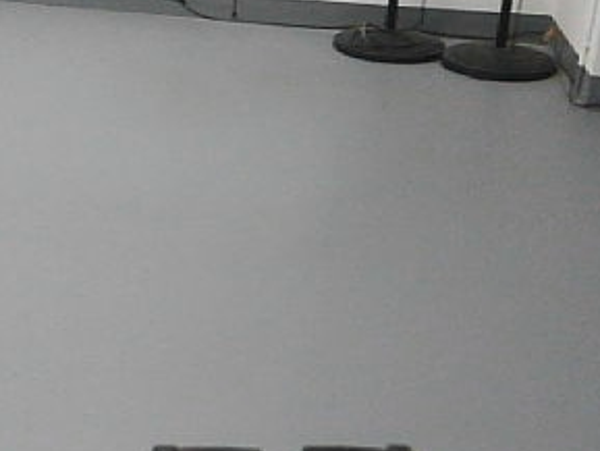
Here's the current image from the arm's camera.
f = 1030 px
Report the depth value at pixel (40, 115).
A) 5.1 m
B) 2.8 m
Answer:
B)
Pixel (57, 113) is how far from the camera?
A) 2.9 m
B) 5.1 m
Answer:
A)
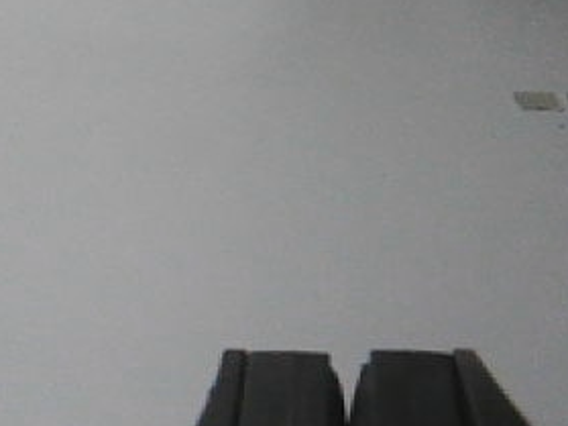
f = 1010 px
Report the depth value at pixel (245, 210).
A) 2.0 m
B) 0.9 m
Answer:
A)
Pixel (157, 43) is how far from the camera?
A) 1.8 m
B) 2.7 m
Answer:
B)
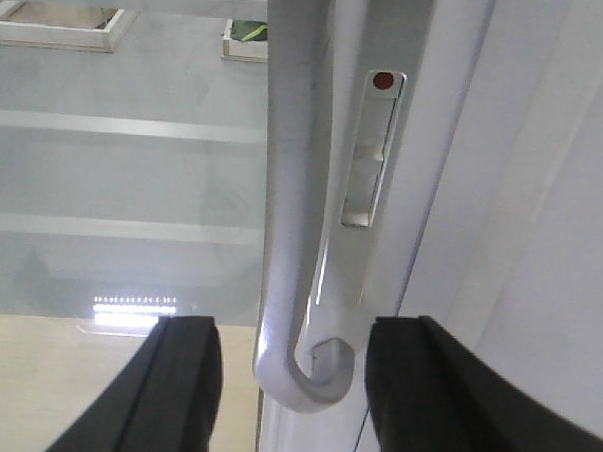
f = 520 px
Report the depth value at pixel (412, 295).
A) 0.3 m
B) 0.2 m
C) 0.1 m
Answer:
A)
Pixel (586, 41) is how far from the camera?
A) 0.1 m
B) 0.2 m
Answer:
B)
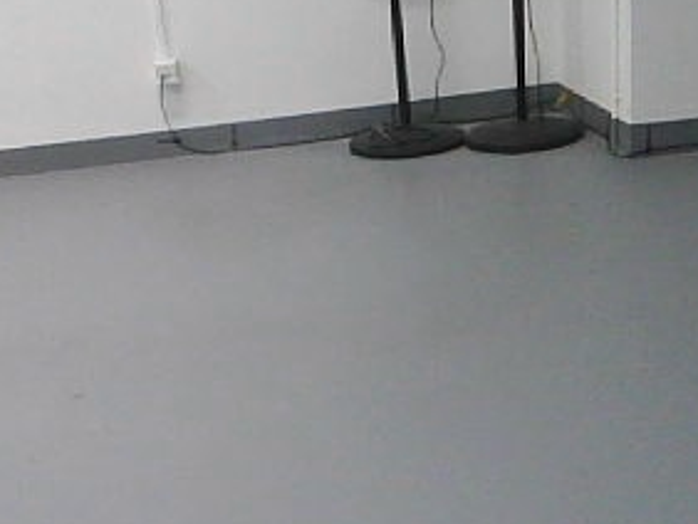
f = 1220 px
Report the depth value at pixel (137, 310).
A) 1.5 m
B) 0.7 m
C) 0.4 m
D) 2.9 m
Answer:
D)
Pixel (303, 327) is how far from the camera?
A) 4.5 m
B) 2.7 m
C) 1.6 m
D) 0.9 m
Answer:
B)
